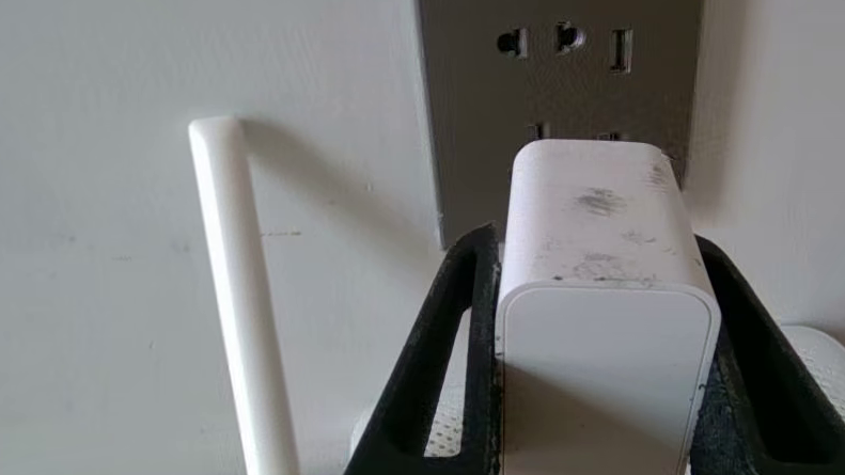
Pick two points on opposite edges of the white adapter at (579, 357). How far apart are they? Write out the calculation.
Actual size: about 2.9 cm
Edges: (499, 357), (713, 357)
Size in pixels = 713 - 499 = 214 px
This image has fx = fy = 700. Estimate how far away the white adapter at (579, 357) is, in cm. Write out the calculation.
Distance = focal length * actual size / size in pixels = 700 * 2.9 / 214 = 9.5 cm
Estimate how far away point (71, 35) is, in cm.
18.3
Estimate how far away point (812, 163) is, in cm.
26.1
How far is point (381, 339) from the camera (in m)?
0.26
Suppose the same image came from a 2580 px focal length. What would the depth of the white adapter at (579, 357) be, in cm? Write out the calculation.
Distance = focal length * actual size / size in pixels = 2580 * 2.9 / 214 = 35.0 cm
